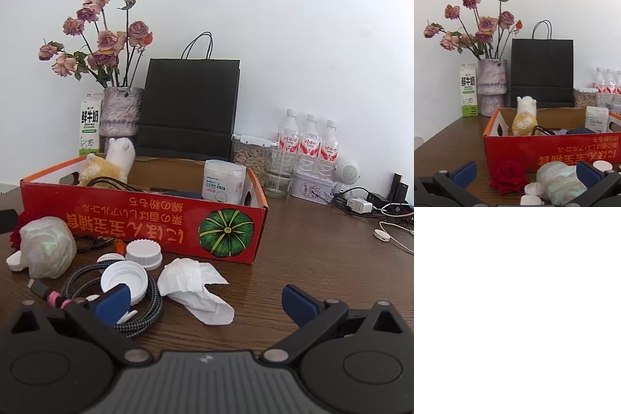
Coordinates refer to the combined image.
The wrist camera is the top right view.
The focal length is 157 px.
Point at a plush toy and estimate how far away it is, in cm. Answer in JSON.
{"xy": [526, 119], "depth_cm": 32.6}
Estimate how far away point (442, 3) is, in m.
0.576
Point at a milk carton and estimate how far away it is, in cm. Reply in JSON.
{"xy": [468, 93], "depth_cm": 62.8}
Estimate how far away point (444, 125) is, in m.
0.768
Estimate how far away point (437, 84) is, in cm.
70.8
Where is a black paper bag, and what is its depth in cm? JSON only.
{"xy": [541, 73], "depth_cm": 59.1}
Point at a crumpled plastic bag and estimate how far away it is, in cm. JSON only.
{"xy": [559, 182], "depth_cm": 16.6}
